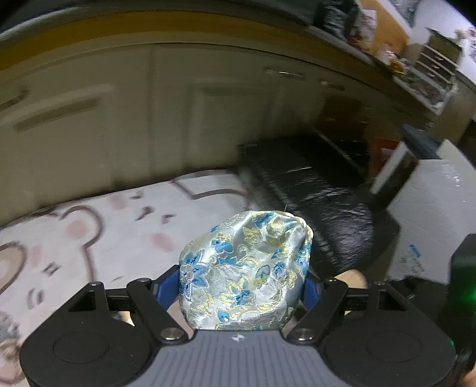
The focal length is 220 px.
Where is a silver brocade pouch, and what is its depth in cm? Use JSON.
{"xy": [247, 268], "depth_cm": 12.4}
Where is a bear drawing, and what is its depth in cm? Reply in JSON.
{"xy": [89, 238], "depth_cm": 33.6}
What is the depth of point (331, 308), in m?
0.074
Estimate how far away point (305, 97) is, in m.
0.480
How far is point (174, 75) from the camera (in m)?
0.308
